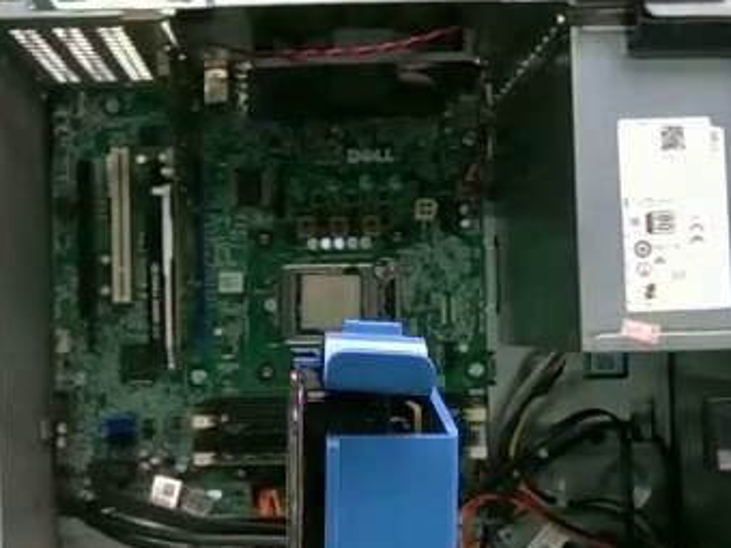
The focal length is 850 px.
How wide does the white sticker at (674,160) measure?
Just about 4.3 cm.
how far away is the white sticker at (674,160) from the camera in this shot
34.1 cm from the camera.
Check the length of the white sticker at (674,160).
Roughly 7.7 cm at its longest.
